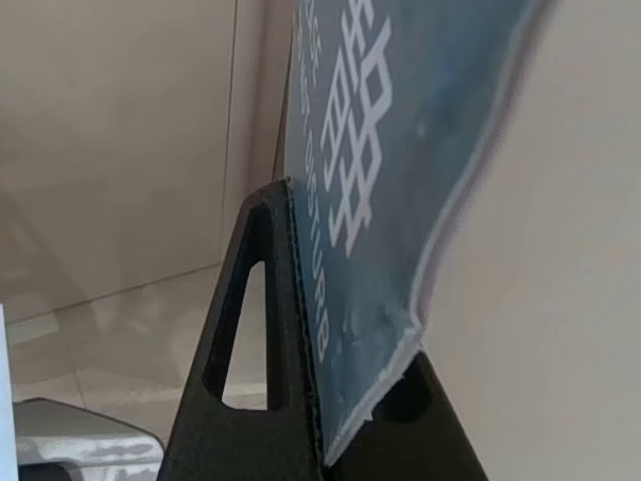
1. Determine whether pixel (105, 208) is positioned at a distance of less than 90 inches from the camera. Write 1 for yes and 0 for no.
1
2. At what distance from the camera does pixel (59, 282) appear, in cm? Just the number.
104.2
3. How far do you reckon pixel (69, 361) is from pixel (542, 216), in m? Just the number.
0.812
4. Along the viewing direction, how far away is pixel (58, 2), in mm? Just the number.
729
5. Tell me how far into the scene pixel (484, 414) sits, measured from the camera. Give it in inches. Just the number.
25.3
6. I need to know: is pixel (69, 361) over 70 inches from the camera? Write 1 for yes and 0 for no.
0
